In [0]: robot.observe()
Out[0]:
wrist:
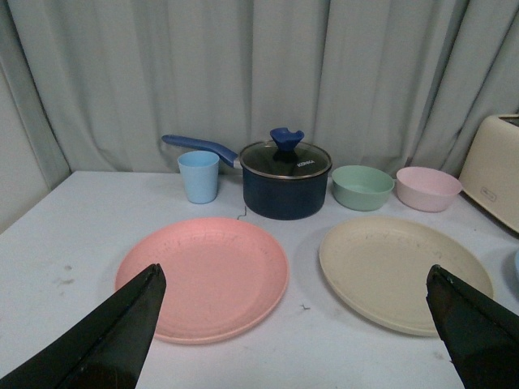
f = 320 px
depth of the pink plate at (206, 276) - 451 mm
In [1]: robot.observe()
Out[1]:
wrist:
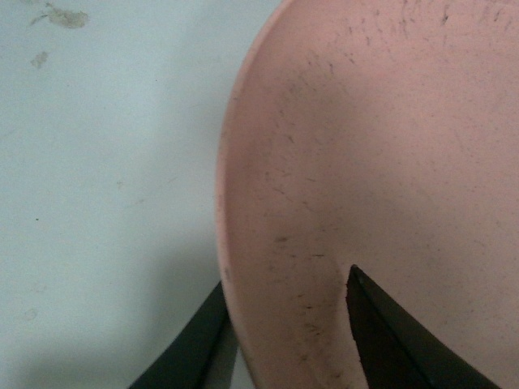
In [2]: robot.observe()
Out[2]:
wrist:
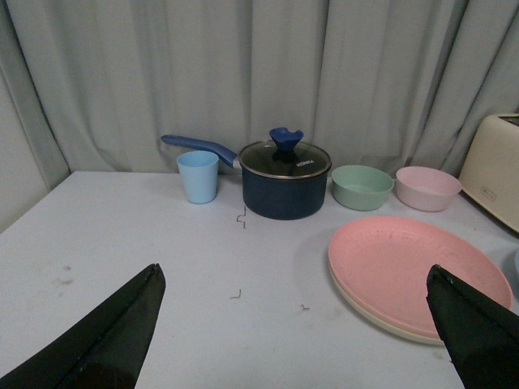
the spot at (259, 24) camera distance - 533 mm
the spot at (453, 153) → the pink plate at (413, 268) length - 339 mm
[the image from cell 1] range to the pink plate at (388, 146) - 119 mm
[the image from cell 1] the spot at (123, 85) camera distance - 125 mm
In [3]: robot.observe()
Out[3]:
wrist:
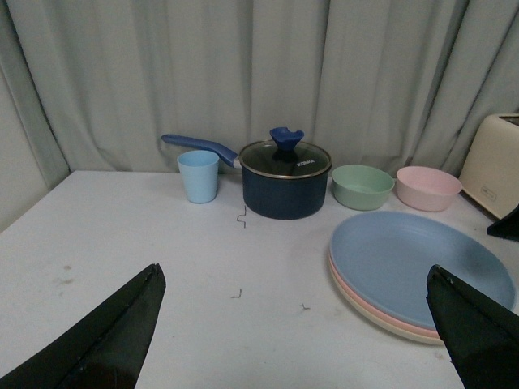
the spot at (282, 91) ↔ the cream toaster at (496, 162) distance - 409 mm
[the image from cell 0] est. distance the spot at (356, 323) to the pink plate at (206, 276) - 205 mm
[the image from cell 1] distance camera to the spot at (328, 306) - 100 mm
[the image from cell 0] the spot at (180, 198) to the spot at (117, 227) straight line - 130 mm
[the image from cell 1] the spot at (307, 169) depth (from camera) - 111 mm
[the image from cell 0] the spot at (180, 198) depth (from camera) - 637 mm
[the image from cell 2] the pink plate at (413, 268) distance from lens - 467 mm
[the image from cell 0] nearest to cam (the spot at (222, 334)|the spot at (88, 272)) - the spot at (222, 334)
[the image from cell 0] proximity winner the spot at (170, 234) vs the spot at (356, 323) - the spot at (356, 323)
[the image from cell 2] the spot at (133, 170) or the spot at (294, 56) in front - the spot at (294, 56)
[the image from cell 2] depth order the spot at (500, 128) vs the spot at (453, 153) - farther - the spot at (453, 153)
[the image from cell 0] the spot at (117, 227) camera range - 555 mm
